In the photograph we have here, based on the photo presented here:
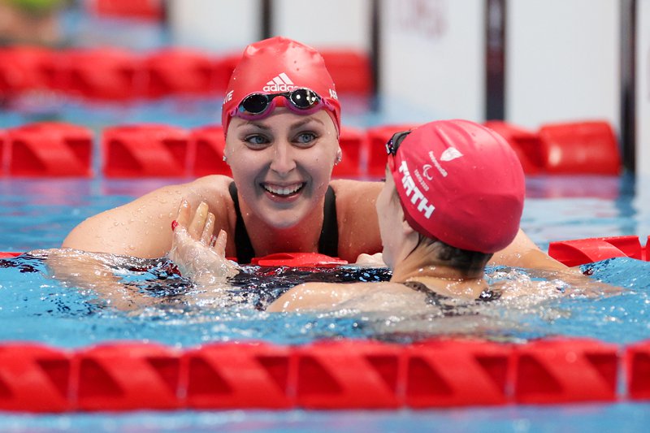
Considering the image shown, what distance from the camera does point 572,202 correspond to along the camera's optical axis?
11.8 metres

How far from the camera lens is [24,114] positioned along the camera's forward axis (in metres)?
18.8

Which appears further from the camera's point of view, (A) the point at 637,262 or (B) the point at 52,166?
(B) the point at 52,166

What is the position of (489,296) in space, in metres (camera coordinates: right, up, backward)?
(0.48, -0.23, -6.31)

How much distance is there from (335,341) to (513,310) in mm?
764

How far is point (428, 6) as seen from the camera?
58.5ft

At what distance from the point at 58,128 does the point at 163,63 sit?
23.0ft

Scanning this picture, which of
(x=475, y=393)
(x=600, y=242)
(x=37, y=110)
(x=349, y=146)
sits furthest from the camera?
(x=37, y=110)

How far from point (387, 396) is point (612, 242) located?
3.48 m

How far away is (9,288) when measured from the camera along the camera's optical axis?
705 cm

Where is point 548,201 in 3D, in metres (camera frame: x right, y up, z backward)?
(1.23, 0.08, -11.86)

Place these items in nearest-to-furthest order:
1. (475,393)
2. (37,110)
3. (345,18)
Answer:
(475,393), (37,110), (345,18)

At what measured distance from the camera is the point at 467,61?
16.4 m

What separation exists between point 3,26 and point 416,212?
59.6ft

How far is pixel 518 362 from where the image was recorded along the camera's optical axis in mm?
5352

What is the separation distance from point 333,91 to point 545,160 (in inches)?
245

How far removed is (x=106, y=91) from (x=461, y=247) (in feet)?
48.0

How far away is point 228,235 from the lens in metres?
8.04

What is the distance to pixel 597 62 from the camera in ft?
44.3

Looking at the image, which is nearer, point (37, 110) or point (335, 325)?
point (335, 325)

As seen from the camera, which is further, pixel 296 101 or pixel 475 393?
pixel 296 101

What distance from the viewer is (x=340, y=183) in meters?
8.54

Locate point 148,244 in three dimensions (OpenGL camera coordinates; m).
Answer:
(-0.63, -0.10, -7.64)
